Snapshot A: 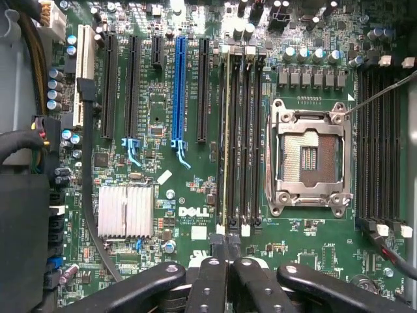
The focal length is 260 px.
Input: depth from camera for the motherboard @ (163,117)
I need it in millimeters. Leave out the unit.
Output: 227
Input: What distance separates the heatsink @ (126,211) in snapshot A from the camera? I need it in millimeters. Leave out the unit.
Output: 216
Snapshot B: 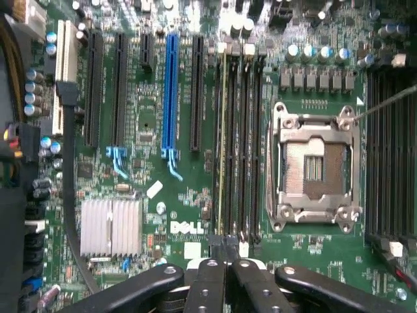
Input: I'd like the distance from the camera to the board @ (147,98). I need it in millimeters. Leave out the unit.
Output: 207
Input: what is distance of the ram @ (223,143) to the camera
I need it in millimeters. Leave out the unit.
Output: 204
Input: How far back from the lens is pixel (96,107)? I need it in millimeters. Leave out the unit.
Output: 201
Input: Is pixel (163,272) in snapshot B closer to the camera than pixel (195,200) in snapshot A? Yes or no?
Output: Yes.
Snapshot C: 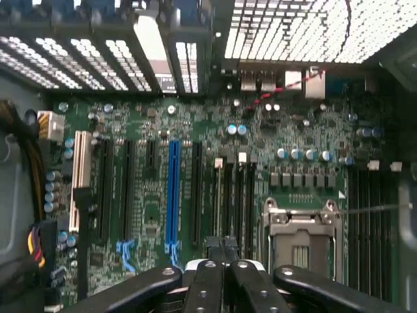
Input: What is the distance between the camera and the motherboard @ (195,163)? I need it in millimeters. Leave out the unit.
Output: 229
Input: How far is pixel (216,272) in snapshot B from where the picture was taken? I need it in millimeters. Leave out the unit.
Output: 101
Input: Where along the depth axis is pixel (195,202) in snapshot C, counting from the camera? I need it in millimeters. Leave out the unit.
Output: 229
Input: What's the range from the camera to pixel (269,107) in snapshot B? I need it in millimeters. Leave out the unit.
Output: 208
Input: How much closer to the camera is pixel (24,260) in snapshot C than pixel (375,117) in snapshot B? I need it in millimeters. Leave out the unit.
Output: 34
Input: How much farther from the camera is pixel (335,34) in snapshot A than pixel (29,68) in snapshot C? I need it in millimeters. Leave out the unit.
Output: 48
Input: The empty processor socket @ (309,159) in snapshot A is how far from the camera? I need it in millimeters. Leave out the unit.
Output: 226
